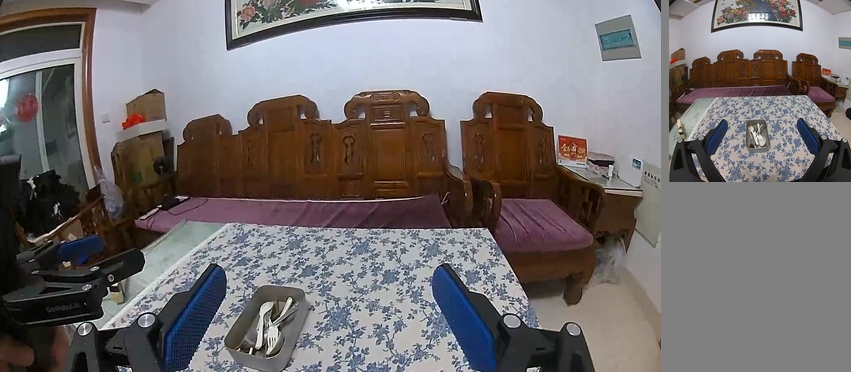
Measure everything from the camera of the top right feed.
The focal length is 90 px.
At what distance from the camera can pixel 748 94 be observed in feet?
4.044

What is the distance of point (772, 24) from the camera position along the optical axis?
4.041ft

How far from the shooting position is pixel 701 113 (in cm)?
63.5

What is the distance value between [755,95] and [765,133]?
0.758 metres

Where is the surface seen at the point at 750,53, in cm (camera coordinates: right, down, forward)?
(-17.2, -67.6, 146.4)

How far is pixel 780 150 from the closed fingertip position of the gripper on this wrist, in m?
0.378

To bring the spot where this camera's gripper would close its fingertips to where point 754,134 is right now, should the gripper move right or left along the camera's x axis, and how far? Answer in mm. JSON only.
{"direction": "left", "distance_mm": 39}

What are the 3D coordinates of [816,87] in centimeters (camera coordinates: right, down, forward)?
(114.6, -8.6, 146.7)

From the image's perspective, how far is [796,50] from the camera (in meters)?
1.428

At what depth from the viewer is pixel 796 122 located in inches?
21.88

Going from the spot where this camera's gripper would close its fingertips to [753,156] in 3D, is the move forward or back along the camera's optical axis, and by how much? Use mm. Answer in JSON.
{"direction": "forward", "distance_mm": 210}

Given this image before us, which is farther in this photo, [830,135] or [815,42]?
[815,42]

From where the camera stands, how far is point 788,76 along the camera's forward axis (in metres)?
1.382

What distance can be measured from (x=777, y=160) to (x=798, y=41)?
1795mm

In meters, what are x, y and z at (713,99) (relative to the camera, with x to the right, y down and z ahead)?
(-0.528, 0.086, 0.881)

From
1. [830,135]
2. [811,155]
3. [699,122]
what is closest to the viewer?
[811,155]

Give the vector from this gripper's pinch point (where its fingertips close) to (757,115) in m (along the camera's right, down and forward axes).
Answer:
(-0.020, 0.148, 0.517)

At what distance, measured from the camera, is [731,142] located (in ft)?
1.368

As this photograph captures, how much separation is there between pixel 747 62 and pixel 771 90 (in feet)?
2.177

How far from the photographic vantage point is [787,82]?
1.491 meters

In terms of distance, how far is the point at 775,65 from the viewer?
4.902ft

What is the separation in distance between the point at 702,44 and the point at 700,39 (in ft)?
0.475

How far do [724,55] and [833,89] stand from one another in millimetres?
2091

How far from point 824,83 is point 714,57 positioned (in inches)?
89.34

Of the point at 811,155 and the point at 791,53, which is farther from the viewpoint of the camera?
the point at 791,53

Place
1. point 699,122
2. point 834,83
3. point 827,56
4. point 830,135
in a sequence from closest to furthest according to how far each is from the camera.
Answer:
1. point 830,135
2. point 699,122
3. point 834,83
4. point 827,56

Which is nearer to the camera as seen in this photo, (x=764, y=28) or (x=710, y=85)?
(x=764, y=28)
